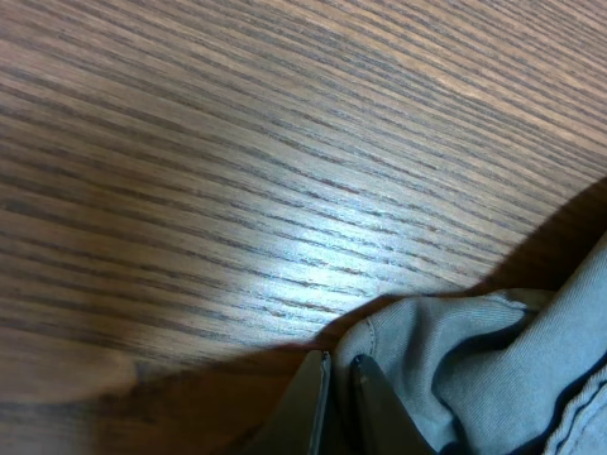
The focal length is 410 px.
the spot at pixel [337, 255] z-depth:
11cm.
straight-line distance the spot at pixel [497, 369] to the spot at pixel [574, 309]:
3cm.
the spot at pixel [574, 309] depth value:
11cm.
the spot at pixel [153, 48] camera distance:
10cm.
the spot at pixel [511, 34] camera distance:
12cm.
